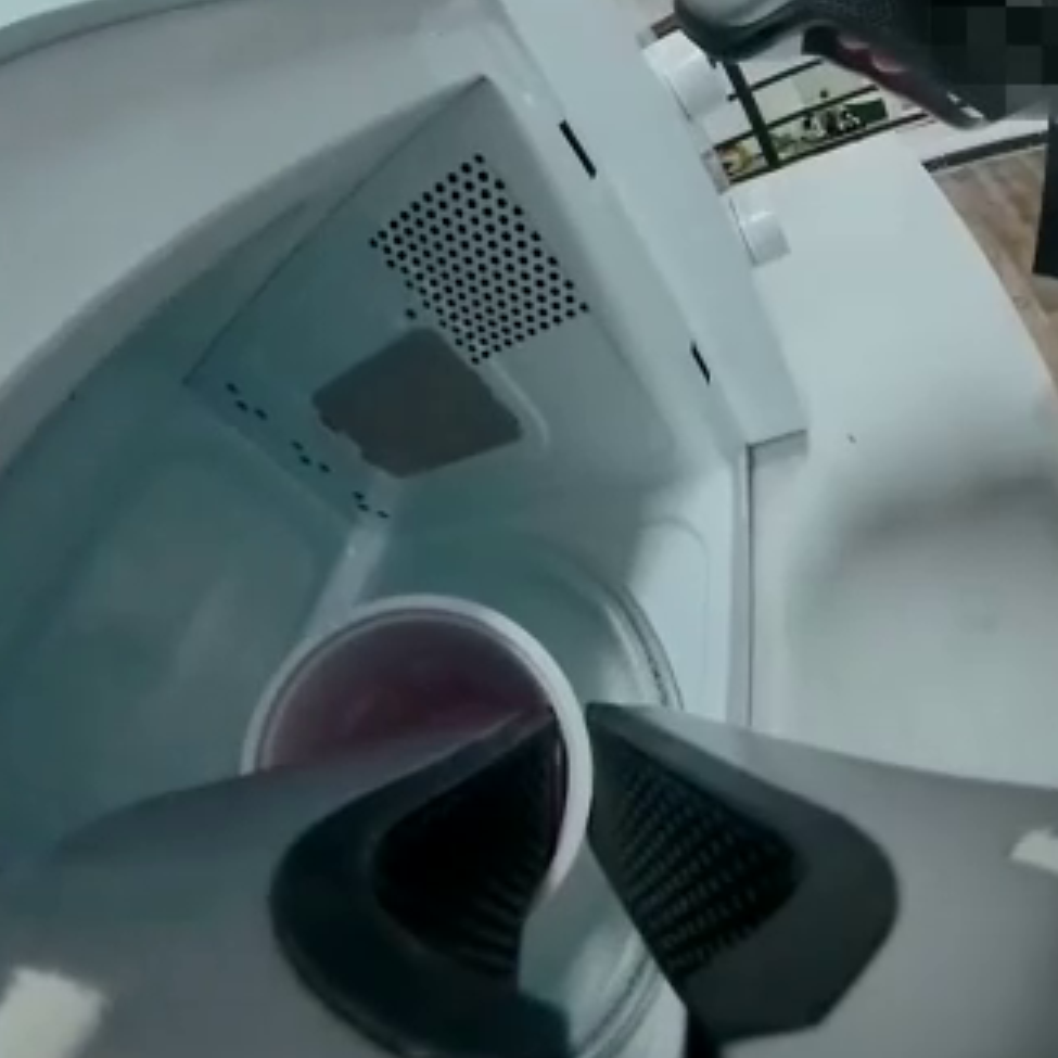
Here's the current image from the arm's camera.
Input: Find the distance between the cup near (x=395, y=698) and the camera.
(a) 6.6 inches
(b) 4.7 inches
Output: b
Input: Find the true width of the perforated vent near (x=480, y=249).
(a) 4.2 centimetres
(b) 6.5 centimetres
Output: b
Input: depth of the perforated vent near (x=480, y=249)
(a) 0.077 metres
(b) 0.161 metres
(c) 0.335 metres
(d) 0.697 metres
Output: b
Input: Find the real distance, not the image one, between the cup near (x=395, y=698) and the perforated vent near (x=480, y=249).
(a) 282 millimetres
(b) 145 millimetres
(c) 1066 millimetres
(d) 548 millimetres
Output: b
